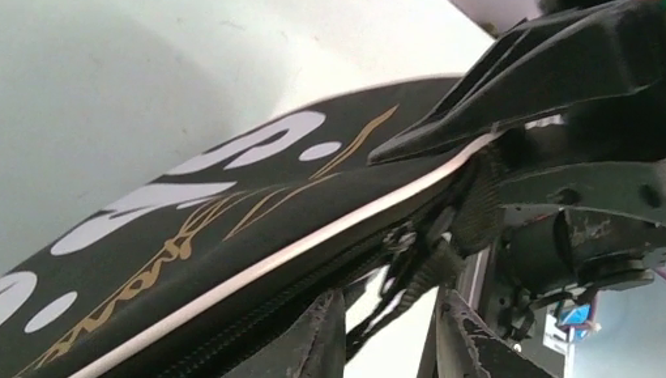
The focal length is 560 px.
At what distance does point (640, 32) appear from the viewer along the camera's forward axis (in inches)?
5.22

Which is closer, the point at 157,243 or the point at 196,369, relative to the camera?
the point at 196,369

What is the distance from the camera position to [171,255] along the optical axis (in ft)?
0.607

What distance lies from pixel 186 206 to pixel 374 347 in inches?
8.19

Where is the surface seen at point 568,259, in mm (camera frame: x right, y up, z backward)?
(188, -56, -427)

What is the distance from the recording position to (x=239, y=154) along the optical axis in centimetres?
32.4

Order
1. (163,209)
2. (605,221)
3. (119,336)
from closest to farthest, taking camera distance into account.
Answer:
(119,336) < (163,209) < (605,221)

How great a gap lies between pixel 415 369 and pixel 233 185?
0.724ft

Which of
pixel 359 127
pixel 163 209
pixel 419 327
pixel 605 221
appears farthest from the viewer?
pixel 419 327

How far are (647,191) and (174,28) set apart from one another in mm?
345

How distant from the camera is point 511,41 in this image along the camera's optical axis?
0.710 feet

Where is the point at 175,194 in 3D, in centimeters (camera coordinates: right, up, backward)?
(-7.3, -0.3, -27.6)

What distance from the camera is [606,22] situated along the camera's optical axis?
5.29 inches

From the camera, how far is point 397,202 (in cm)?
15.6

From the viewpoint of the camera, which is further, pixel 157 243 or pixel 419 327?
pixel 419 327

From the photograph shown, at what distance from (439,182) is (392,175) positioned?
0.015 metres

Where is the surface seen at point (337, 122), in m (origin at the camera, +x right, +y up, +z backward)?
(0.003, 0.034, -0.299)

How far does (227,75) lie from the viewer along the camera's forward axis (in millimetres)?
419

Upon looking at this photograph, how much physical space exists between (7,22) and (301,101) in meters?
0.189

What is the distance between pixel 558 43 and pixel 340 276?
0.087 meters

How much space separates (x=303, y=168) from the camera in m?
0.255

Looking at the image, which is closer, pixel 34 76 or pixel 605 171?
pixel 605 171

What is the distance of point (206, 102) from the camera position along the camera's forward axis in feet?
1.318
